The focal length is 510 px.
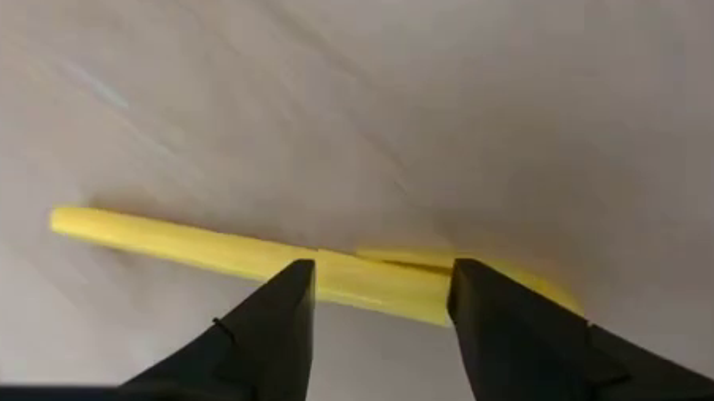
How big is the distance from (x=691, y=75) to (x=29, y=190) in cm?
16.7

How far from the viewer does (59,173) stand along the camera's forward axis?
14.0cm

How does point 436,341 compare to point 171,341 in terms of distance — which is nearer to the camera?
point 436,341

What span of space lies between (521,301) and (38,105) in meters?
0.134

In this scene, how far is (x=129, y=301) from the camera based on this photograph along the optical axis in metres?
0.144

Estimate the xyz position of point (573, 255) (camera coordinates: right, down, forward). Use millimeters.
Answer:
(45, 12, 109)

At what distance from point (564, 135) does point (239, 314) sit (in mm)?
72

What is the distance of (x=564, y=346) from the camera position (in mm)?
68

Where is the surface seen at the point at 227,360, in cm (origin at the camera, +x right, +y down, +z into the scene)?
(-1.6, 2.0, 6.3)

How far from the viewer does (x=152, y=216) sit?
135mm

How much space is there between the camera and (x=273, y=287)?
0.088 m

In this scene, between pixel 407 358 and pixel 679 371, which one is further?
pixel 407 358

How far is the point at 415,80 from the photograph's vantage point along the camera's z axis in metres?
0.109

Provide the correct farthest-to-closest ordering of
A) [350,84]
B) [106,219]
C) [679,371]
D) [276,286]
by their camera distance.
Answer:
[106,219] > [350,84] > [276,286] > [679,371]

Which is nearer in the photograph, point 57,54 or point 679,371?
point 679,371

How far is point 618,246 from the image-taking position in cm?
10.6

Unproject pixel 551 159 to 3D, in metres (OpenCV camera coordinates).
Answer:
(0.040, -0.008, 0.106)

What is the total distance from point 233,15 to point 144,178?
1.94 inches

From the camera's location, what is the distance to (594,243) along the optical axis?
10.7 cm

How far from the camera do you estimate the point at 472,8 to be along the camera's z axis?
103 millimetres

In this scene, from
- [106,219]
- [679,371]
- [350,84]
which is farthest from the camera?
[106,219]

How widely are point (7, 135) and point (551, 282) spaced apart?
0.151m
